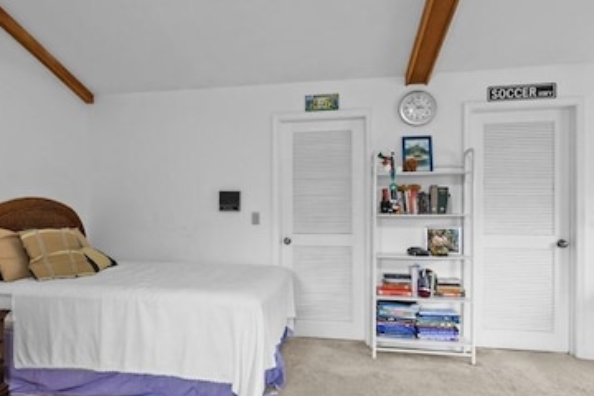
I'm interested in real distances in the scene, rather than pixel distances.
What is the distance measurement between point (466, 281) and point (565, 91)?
172 centimetres

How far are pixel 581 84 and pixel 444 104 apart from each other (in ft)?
3.32

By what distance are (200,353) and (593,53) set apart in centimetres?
376

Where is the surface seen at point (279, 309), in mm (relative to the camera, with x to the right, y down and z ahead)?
(-141, 802, 3144)

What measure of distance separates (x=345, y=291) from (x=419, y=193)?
42.8 inches

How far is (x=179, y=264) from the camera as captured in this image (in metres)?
3.84

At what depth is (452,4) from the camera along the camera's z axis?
10.5ft

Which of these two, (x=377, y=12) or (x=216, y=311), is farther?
(x=377, y=12)

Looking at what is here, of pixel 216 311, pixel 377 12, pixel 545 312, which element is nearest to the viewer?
pixel 216 311

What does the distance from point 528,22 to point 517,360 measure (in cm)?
255

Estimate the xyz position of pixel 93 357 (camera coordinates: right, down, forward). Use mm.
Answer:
(-1261, 986, 2523)

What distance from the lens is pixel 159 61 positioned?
394cm

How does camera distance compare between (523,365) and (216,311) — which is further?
(523,365)

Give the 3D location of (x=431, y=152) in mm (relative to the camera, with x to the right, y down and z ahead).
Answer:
(1118, -370, 4155)

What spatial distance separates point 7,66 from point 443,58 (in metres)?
3.51

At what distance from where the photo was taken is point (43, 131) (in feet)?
12.2

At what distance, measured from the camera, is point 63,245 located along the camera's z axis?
3.18 meters

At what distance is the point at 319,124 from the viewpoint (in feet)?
14.2

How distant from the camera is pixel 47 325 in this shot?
8.39 ft

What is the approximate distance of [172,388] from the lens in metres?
2.54

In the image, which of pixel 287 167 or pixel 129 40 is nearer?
pixel 129 40

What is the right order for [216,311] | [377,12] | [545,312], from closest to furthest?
1. [216,311]
2. [377,12]
3. [545,312]

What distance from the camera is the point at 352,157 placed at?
426 cm
